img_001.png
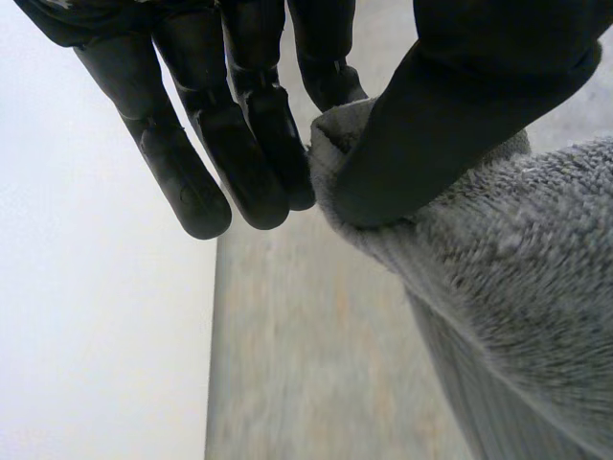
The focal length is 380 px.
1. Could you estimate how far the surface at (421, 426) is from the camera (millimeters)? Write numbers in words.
four hundred eighty-eight millimetres
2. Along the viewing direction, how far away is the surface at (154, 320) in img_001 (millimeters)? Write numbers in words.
five hundred fourteen millimetres
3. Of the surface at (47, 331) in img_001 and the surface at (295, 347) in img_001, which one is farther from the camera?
the surface at (295, 347) in img_001
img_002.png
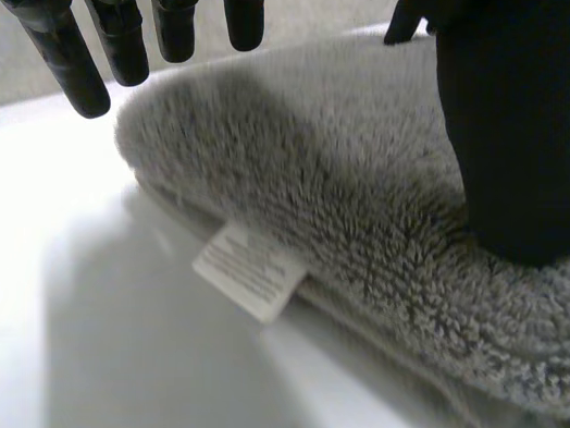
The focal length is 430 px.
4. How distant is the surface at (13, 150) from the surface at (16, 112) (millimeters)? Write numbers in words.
one hundred forty millimetres
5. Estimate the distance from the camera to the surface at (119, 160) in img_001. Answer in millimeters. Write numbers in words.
five hundred three millimetres
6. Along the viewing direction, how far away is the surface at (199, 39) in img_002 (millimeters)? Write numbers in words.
six hundred thirty-three millimetres
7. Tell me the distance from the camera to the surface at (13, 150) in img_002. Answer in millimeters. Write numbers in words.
three hundred ninety-six millimetres
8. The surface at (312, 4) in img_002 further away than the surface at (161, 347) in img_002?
yep
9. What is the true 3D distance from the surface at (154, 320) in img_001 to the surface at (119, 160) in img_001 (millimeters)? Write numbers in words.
two hundred twenty-two millimetres
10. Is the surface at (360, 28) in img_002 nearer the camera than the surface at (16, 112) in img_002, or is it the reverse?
the surface at (16, 112) in img_002
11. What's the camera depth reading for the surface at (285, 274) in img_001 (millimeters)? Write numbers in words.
six hundred thirty-six millimetres
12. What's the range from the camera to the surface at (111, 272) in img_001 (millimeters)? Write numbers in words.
four hundred sixty-one millimetres
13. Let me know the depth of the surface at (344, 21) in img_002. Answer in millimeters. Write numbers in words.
seven hundred thirty-nine millimetres
